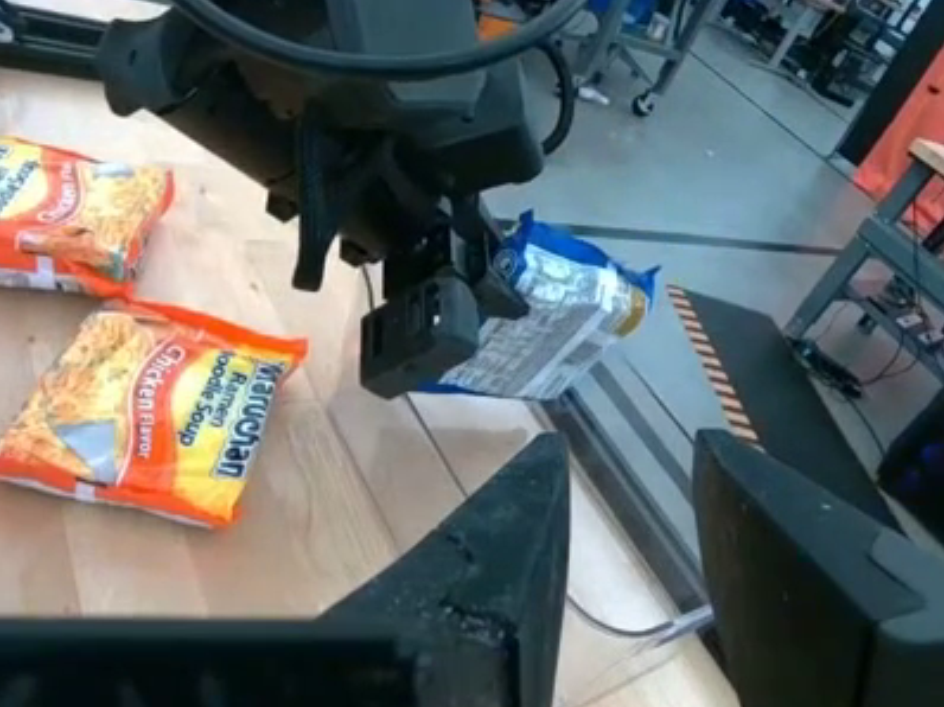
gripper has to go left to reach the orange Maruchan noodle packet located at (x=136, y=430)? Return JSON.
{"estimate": true}
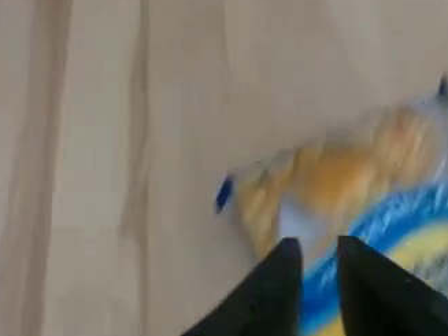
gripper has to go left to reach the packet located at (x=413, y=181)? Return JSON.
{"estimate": false}
